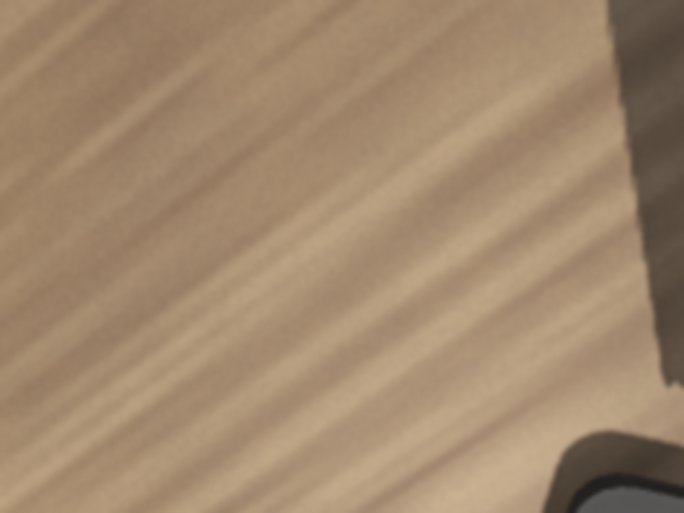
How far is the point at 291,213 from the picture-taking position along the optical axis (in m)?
0.13

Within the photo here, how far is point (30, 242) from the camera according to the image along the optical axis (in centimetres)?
12.9

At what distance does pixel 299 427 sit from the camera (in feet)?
0.45

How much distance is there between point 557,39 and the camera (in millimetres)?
118
